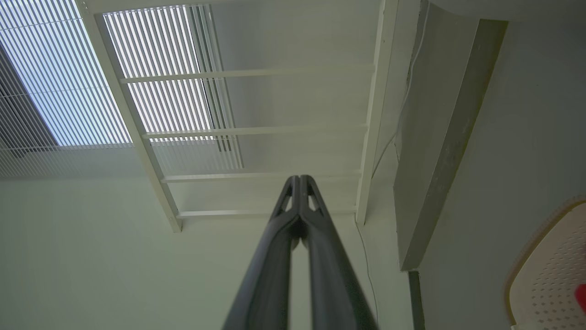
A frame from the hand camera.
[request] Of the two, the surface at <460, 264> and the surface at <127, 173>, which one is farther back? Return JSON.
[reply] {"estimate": "surface at <127, 173>"}
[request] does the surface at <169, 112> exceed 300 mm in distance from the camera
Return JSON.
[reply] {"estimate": true}
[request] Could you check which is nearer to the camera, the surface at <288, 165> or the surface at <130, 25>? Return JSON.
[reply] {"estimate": "surface at <130, 25>"}
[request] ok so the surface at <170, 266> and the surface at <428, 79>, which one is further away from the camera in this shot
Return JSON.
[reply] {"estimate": "surface at <170, 266>"}
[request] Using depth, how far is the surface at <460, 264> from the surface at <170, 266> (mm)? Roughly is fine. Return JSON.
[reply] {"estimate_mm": 1132}
